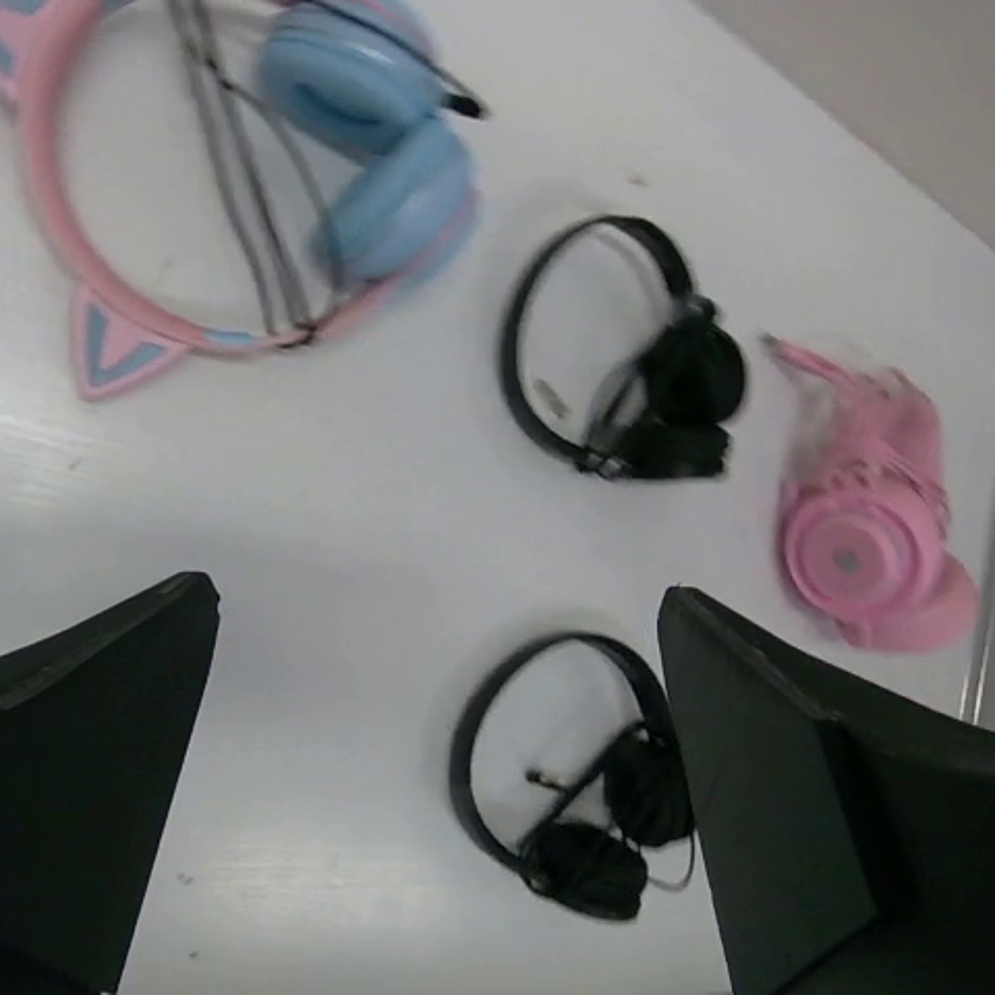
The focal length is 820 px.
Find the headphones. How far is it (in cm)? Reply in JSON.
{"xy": [689, 374], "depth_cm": 50.7}
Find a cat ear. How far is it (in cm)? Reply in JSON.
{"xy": [119, 353], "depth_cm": 37.3}
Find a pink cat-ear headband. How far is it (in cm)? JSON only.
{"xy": [25, 42], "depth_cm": 33.2}
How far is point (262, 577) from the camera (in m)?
0.419
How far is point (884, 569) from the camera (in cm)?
55.8
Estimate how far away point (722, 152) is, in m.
0.589
